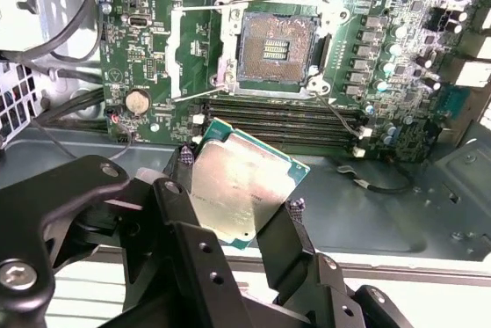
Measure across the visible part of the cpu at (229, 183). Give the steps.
Physical size: about 4.2 cm
Edges: (193, 163), (276, 210)
Size in the image = sqrt((276 - 193)^2 + (210 - 163)^2) = 95 px
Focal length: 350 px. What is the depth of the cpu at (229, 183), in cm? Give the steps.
Depth = focal length * physical size / size in the image = 350 * 4.2 / 95 = 15.5 cm
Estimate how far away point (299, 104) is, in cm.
30.3
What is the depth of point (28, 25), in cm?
19.9
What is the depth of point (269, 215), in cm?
15.5
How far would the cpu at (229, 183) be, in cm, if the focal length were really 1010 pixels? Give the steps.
Depth = focal length * physical size / size in the image = 1010 * 4.2 / 95 = 44.7 cm
